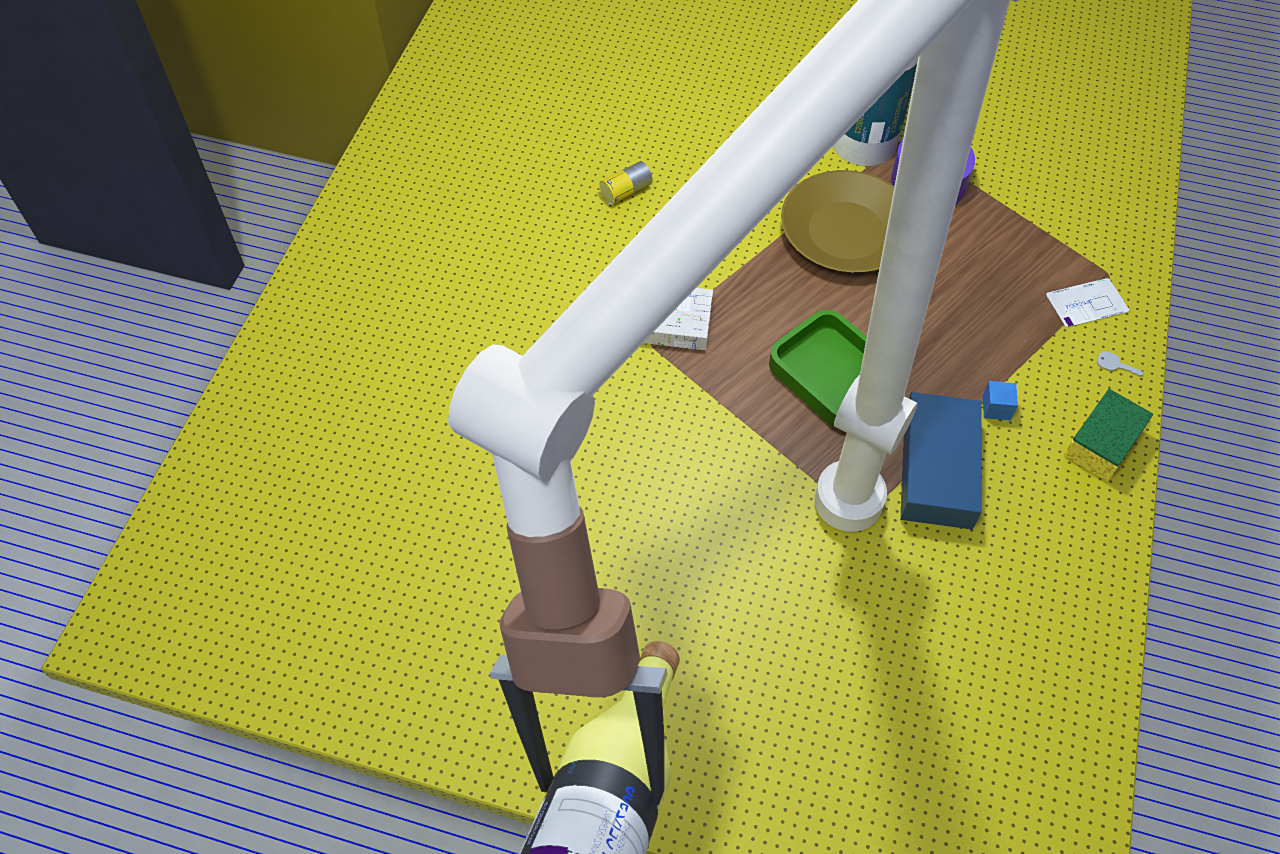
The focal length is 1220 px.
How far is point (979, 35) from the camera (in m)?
0.676
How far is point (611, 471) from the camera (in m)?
1.351
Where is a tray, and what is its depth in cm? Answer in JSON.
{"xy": [820, 361], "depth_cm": 142.9}
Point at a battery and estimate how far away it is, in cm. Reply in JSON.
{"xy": [626, 182], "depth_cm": 154.5}
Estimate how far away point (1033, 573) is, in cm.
128.8
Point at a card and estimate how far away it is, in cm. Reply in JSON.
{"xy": [1087, 302], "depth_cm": 148.2}
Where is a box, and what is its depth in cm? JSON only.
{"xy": [942, 462], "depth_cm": 131.3}
